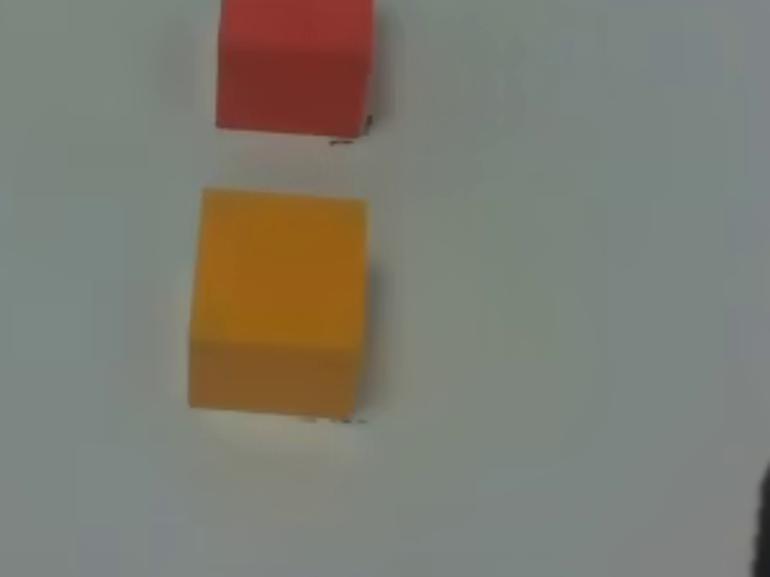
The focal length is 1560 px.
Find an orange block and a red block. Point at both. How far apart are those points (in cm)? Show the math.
Orange block: at (278, 303), depth ≈ 36.5 cm
Red block: at (296, 8), depth ≈ 41.4 cm
Offset in the image plane ≈ 7.4 cm
Depth offset = 41.4 − 36.5 = 4.9 cm
Total distance = √(offset in the image plane² + depth offset²) = √(7.4² + 4.9²) = 8.9 cm
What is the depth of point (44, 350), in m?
0.401
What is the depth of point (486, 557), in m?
0.374
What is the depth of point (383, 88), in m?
0.452
